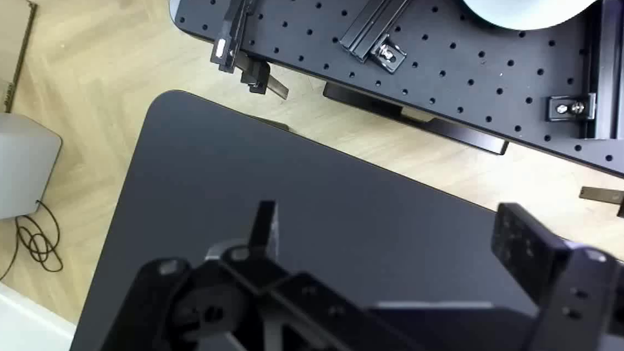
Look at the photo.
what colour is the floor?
light beige

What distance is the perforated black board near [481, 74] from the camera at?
roughly 420 millimetres

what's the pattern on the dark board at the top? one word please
holes

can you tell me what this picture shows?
a view from above of a plain dark tabletop next to a dark board full of holes with metal fittings and part of a white round object on it, with black gripper parts in the foreground and a pale floor below.

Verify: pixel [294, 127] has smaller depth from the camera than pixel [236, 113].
nope

